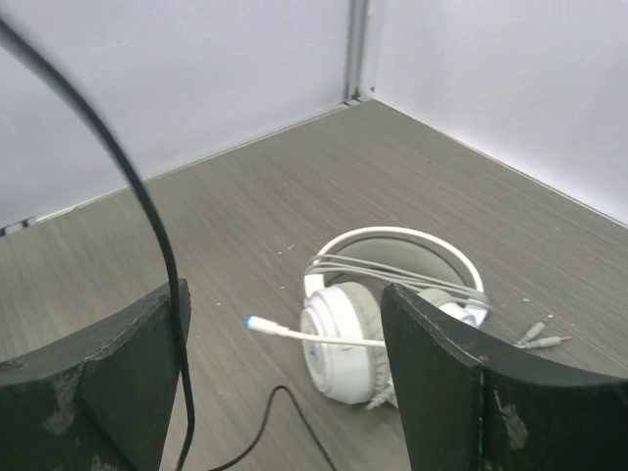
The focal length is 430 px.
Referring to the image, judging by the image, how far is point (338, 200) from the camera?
0.60m

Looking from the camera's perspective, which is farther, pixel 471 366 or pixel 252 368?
pixel 252 368

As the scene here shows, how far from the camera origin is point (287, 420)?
36.8cm

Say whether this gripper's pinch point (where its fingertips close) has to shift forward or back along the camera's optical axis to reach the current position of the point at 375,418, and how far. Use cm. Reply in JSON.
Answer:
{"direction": "forward", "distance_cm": 22.3}

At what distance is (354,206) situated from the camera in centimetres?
59.0

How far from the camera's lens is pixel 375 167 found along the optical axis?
0.66 meters

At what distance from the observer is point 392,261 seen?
0.49 metres

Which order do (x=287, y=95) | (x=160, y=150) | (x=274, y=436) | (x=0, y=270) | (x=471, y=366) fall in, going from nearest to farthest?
(x=471, y=366) → (x=274, y=436) → (x=0, y=270) → (x=160, y=150) → (x=287, y=95)

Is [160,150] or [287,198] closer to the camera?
[287,198]

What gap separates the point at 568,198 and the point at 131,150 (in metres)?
0.66

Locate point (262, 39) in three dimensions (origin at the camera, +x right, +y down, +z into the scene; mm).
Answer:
(-87, -329, 711)

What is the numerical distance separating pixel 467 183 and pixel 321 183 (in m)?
0.21

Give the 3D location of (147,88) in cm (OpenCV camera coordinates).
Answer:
(-25.4, -22.4, 63.6)

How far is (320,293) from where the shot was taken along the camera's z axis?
36.4 cm

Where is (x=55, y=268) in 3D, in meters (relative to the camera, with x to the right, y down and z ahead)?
(-0.313, 0.040, 0.494)

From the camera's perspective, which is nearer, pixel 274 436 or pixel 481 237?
pixel 274 436

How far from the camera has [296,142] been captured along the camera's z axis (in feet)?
2.35

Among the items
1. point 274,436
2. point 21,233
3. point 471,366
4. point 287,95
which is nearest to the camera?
point 471,366

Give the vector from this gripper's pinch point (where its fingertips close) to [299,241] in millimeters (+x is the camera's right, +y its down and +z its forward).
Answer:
(-8, -12, 388)

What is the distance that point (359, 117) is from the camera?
785 mm

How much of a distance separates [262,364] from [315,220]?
0.729 ft

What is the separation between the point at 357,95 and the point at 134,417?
871mm

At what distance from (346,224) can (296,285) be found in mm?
123

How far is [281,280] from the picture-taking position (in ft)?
1.60

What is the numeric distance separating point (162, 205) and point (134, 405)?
52.5 centimetres

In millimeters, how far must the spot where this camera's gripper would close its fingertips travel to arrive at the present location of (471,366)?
81

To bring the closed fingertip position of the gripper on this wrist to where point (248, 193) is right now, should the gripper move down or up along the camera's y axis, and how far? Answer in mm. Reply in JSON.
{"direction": "up", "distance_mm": 80}
